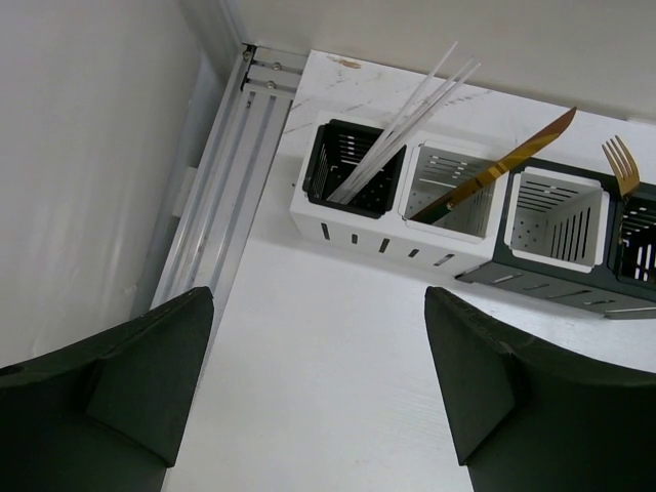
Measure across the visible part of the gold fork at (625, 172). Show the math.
True size ≈ 4.9 cm
Opposite edges: (612, 139), (633, 191)
Size in pixels = √((633 − 612)² + (191 − 139)²) = 56 px
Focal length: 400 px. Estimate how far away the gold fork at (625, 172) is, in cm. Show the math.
Distance from the camera = focal length × true size ÷ size in pixels = 400 × 4.9 ÷ 56 = 35.0 cm
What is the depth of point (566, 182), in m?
0.365
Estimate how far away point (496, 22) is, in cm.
42.0
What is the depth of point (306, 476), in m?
0.444
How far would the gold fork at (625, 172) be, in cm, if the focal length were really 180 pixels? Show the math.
Distance from the camera = focal length × true size ÷ size in pixels = 180 × 4.9 ÷ 56 = 15.8 cm
